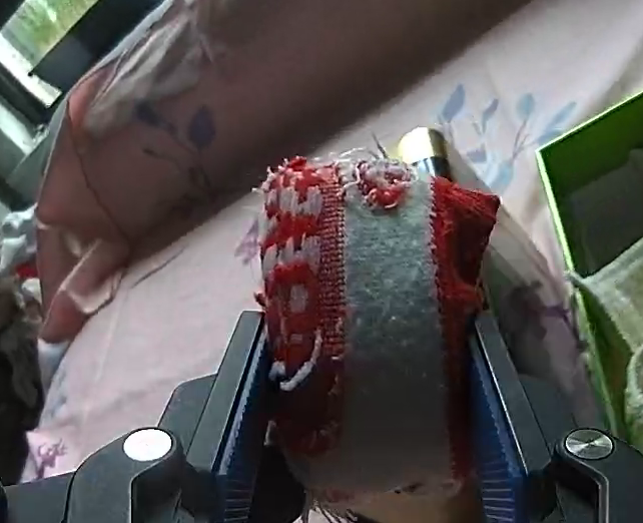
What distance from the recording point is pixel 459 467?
10.9cm

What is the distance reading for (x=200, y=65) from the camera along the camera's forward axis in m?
0.666

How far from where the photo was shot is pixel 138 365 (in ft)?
1.991

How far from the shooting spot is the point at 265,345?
0.362 feet

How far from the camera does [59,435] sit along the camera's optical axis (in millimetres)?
627

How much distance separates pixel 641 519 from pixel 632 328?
0.175 meters

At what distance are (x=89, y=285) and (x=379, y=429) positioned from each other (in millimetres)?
741

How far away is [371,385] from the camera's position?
104 mm

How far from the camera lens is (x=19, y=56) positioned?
4.697 feet

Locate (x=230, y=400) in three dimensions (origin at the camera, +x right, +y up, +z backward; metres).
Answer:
(-0.014, -0.022, -0.094)

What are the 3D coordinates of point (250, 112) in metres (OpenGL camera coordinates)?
(-0.080, 0.164, -0.673)

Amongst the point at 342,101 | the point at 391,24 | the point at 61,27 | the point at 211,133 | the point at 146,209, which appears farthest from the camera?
the point at 61,27

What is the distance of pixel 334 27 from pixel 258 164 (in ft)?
0.603

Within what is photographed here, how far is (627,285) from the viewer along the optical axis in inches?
9.78

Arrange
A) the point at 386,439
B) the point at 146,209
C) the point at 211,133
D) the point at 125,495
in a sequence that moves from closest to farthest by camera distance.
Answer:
1. the point at 125,495
2. the point at 386,439
3. the point at 211,133
4. the point at 146,209

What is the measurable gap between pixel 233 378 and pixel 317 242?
0.096 ft

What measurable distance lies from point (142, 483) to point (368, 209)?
0.209ft

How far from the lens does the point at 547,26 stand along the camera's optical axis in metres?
0.465

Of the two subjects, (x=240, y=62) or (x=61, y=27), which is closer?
(x=240, y=62)

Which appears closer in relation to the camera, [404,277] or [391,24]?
[404,277]

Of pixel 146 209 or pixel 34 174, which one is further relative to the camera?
pixel 34 174

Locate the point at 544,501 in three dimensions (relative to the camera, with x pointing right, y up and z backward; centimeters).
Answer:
(2.8, -3.3, -7.4)

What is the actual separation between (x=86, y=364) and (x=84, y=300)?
110 mm
